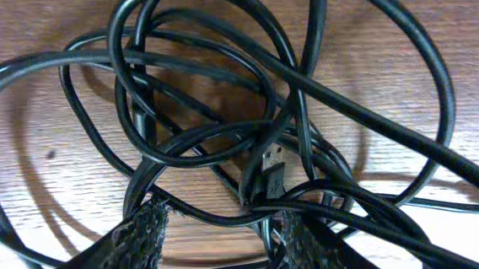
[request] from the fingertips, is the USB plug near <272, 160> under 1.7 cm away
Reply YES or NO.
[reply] NO
